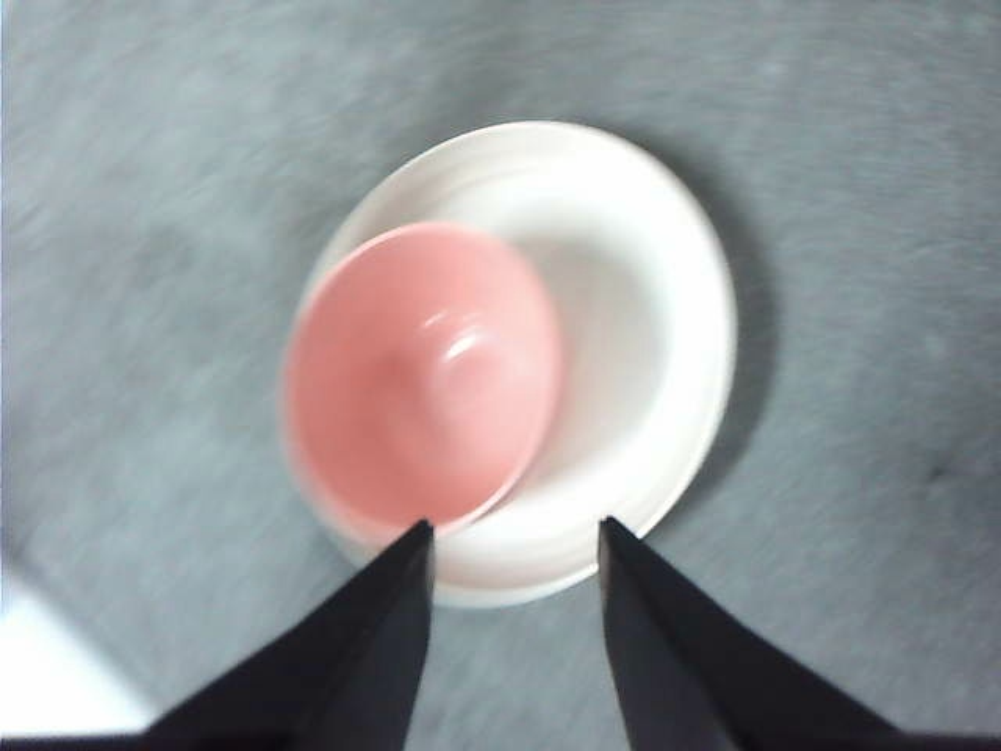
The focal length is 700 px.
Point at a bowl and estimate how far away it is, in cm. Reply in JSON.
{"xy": [426, 355], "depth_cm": 31.3}
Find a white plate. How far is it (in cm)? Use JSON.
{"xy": [620, 241], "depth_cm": 28.8}
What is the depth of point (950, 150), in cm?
24.6
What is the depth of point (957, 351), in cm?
23.1
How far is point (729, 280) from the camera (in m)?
0.271
